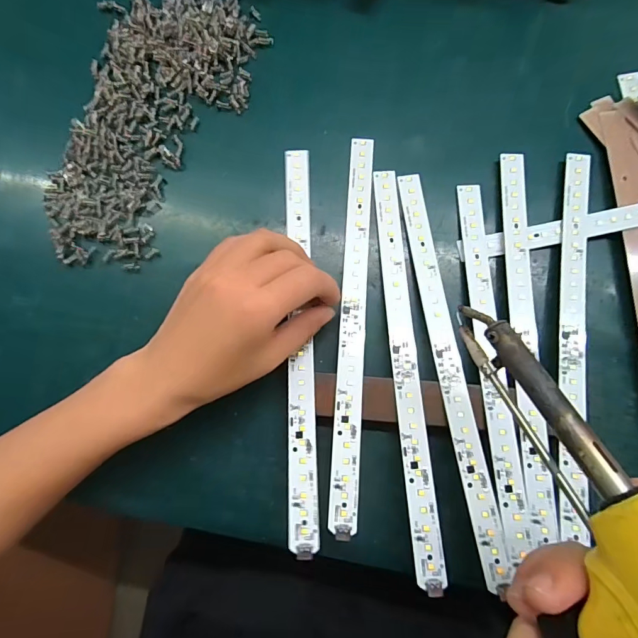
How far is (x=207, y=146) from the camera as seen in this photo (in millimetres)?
330

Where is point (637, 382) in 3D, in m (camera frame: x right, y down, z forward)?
(0.224, 0.045, 0.291)

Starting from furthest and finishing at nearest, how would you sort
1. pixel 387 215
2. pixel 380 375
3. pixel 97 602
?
1. pixel 97 602
2. pixel 387 215
3. pixel 380 375

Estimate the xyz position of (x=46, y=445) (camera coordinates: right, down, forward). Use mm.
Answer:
(-152, 71, 230)

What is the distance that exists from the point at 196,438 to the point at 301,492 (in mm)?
86

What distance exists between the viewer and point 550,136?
324 millimetres

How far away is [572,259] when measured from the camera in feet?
0.981

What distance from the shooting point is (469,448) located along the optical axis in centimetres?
26.3

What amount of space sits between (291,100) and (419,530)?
0.328 m

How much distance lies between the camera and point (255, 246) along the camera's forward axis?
25.3 cm

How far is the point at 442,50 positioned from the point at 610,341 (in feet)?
0.871

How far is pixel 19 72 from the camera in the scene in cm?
35.4

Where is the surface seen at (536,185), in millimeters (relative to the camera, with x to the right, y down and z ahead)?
(166, -102, 315)

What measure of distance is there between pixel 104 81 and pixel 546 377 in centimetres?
38.5

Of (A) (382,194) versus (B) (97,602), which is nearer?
(A) (382,194)

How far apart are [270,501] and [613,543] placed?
7.76 inches

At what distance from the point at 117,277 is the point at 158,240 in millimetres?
42

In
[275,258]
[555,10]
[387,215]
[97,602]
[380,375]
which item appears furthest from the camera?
[97,602]

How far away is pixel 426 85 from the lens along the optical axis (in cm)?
33.6

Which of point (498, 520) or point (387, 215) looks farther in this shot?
point (387, 215)

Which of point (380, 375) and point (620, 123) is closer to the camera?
point (380, 375)

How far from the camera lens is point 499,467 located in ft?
0.854

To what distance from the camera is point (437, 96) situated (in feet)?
1.099
